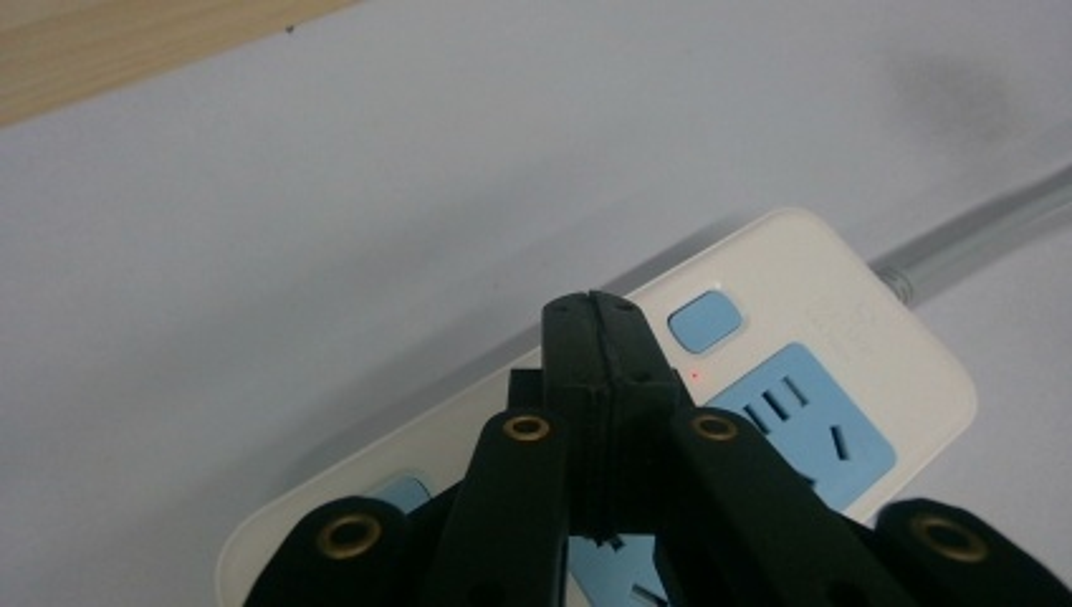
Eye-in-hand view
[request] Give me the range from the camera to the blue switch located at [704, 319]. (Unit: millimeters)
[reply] 132 mm
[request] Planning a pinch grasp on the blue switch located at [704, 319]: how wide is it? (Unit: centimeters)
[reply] 1.1 cm
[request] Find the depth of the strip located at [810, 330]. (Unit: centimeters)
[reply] 13.4 cm
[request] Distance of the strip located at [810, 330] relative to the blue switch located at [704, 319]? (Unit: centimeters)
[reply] 2.7 cm
